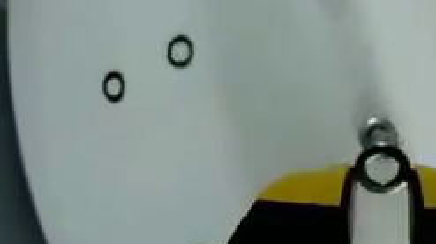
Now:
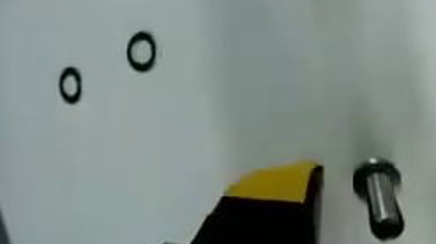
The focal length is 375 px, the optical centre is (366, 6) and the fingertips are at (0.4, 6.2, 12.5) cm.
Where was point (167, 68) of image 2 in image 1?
[201, 67]
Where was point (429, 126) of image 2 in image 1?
[420, 118]
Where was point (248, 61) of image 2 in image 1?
[268, 55]
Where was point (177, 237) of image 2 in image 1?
[209, 242]
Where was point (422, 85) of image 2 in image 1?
[410, 74]
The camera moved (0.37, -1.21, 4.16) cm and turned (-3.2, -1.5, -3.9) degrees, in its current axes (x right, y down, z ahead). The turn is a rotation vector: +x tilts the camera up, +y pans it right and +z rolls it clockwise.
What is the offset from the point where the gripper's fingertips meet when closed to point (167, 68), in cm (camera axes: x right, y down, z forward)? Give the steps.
In image 1: (201, 67)
Lens distortion: too large to triangulate
Depth ≈ 15.1 cm
Right of the camera ≈ -9.0 cm
Down from the camera ≈ 2.8 cm
From the fingertips = (right, down, depth) - fingertips = (-9.0, 2.8, 15.1) - (0.4, 6.2, 12.5) = (-9.4, -3.4, 2.6) cm
Between the fingers? no
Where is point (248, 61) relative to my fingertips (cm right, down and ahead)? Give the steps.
In image 1: (268, 55)
Lens distortion: small
With the camera's turn undone = (268, 55) rotated by (3.2, 1.5, 3.9) degrees = (277, 27)
Disparity in y = 27 - 61 = -34 px
Pixels from centre = 27 - 6 = 21 px
Depth = (focal length · move down - pixels from centre · move ahead) / disparity = (375 · (-1.21) - 21 · 4.16) / (-34) = (-453.75 - 87.36) / (-34) = -541.11 / (-34) = 15.9 cm
Right of the camera ≈ -5.3 cm
Down from the camera ≈ 2.4 cm
From the fingertips = (right, down, depth) - fingertips = (-5.3, 2.4, 15.9) - (0.4, 6.2, 12.5) = (-5.7, -3.8, 3.4) cm
Between the fingers? no
